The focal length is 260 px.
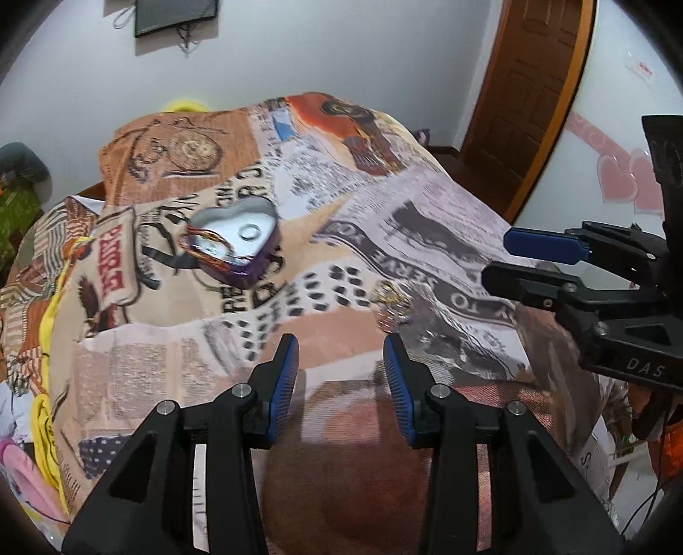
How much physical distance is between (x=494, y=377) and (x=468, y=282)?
4.06 inches

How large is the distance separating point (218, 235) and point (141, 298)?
0.10 metres

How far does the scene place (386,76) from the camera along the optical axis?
1.28 meters

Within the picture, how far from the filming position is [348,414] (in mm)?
133

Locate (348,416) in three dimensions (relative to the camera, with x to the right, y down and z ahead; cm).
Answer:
(0.4, 7.9, 13.2)

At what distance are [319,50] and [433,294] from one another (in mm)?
1460

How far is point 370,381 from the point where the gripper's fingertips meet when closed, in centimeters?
4.1

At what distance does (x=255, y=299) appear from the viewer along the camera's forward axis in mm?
231

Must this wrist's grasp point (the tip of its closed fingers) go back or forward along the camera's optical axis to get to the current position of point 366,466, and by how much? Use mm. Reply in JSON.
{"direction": "back", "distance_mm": 23}

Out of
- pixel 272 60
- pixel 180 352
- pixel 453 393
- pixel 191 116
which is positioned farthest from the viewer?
pixel 272 60

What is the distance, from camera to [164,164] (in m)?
0.40

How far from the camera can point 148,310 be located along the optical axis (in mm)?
199

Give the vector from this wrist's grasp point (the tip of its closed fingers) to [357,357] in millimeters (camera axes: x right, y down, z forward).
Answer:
(10, 19, 33)

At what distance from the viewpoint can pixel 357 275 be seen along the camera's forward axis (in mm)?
215

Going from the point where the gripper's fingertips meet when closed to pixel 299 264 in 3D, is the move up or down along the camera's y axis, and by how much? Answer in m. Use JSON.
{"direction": "up", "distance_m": 0.044}

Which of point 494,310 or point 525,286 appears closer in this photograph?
point 525,286

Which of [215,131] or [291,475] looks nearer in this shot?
[291,475]

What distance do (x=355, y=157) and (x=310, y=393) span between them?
43.7 centimetres

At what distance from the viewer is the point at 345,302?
0.20 meters

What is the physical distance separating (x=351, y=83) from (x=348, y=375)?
161.3cm

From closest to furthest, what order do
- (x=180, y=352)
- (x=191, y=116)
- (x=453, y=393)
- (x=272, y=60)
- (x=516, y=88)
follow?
(x=453, y=393), (x=180, y=352), (x=191, y=116), (x=272, y=60), (x=516, y=88)

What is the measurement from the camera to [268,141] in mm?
572

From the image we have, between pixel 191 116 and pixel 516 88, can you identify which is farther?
pixel 516 88

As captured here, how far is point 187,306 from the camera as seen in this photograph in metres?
0.21

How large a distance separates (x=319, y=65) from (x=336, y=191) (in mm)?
1287

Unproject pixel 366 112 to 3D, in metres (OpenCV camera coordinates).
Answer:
(0.067, -0.458, 0.636)

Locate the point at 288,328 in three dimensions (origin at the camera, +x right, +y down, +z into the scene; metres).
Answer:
(-0.038, 0.038, 0.178)
